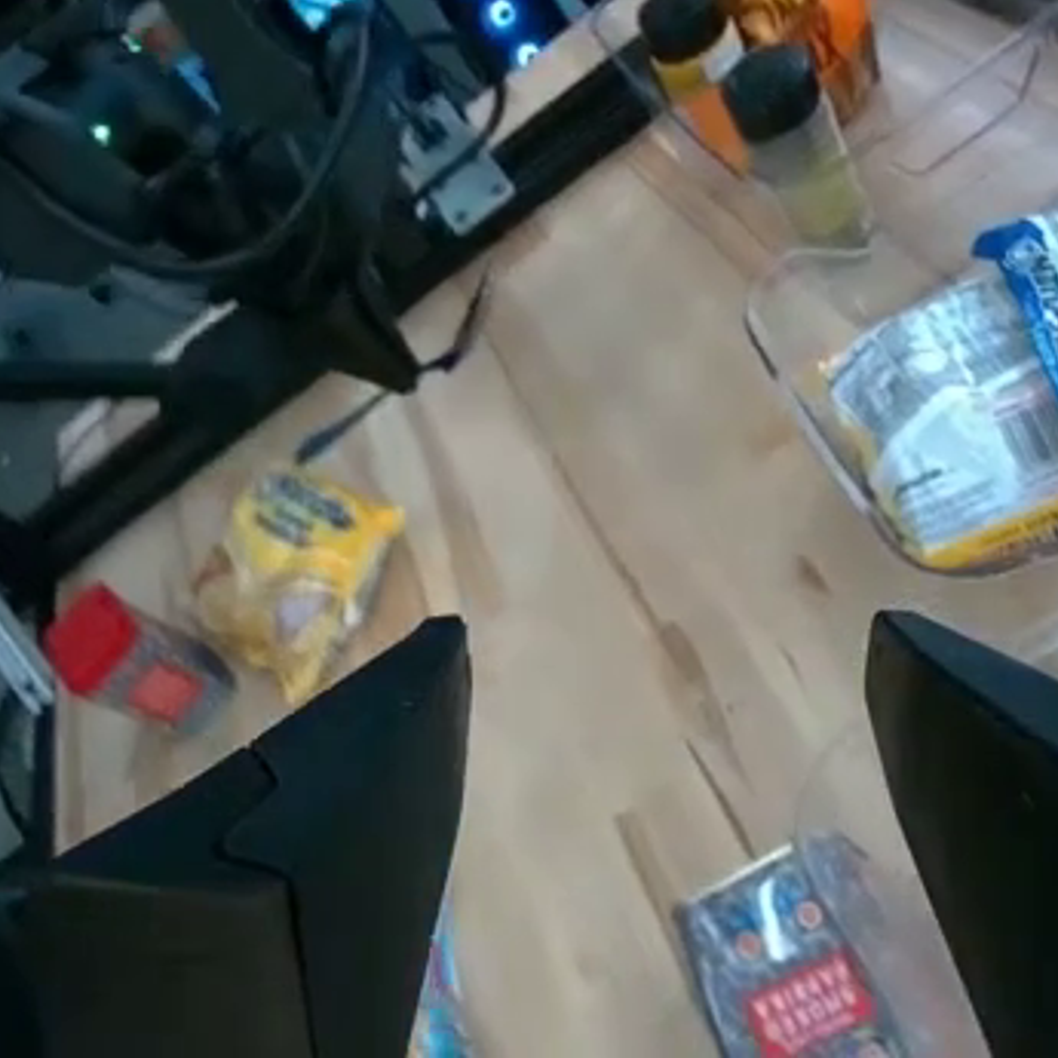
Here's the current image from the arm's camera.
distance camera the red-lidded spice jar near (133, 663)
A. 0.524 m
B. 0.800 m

A

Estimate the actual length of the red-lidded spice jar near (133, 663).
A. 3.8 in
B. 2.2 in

A

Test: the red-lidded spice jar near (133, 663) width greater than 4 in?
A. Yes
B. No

B

